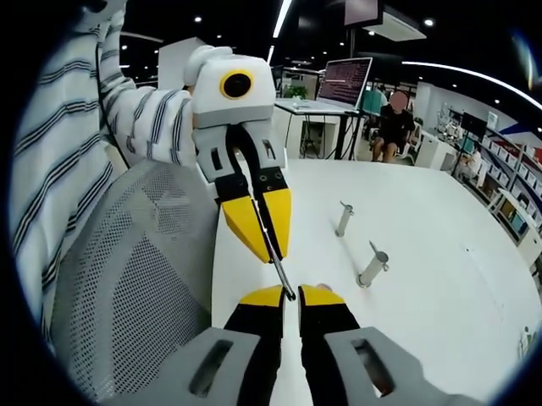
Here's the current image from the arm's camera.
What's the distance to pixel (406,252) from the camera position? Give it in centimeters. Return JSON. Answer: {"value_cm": 28.2}
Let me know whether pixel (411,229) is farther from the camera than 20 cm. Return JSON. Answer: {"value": true}
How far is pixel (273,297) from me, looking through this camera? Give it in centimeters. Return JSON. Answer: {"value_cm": 9.3}
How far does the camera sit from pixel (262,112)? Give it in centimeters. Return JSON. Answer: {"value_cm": 15.0}
